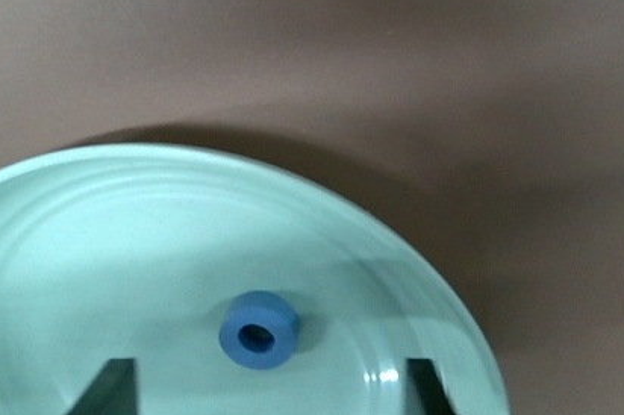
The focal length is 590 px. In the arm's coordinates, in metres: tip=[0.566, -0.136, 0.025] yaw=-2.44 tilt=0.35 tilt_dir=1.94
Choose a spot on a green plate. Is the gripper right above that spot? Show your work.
Green plate: at (15, 261)
Going straight down, the gripper lands at: (281, 336)
Error right in the image ≈ -0.085 m
Error up in the image ≈ 0.020 m
Image right, in the arm's axes = (cos(yaw), sin(yaw)) = (cos(-2.44), sin(-2.44)) = (-0.764, -0.645)
Image up, in the arm's axes = (-sin(yaw), cos(yaw)) = (0.645, -0.764)
Move = error right · image right + error up · image up = -0.085 · (-0.764, -0.645) + 0.020 · (0.645, -0.764) = (0.078, 0.040) m
Target = tip + move = (0.566, -0.136) + (0.078, 0.040) = (0.644, -0.096) m
Length of the move = √(0.078² + 0.040²) = 0.088 m
Lined up (within 0.02 m)? 0.088 ≥ 0.02, so no
